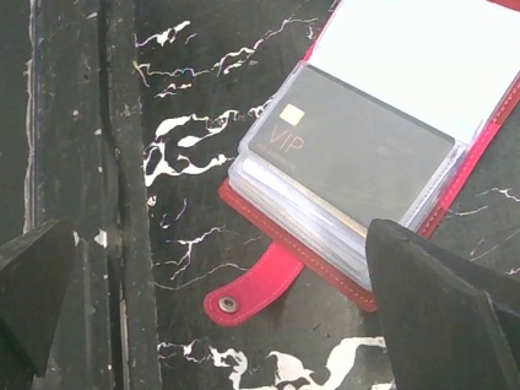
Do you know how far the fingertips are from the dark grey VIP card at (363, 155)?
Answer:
4.6 inches
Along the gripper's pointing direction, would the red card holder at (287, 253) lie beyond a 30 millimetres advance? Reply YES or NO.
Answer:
YES
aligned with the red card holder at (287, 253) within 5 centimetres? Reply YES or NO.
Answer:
NO
